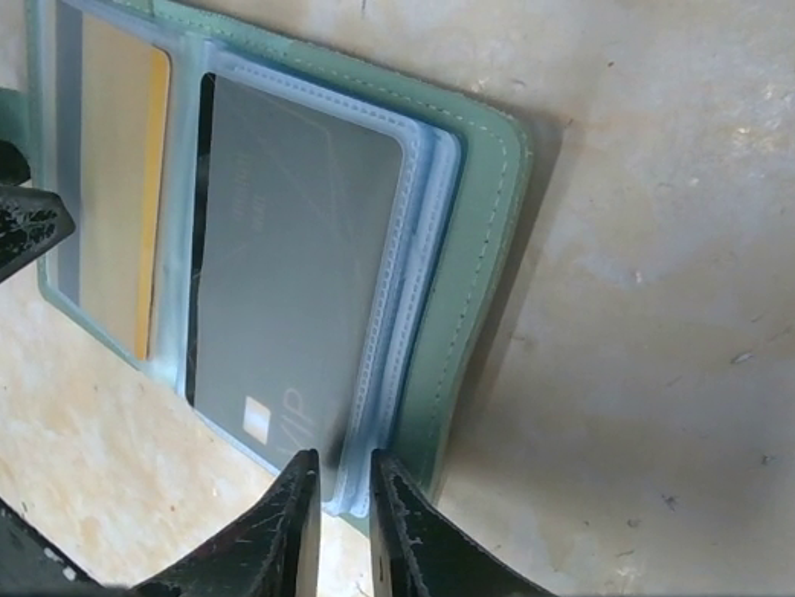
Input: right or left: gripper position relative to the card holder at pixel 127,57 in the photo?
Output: right
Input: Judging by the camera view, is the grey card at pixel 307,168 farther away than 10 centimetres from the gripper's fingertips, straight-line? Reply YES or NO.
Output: NO
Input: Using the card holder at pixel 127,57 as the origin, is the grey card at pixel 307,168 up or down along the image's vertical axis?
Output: down
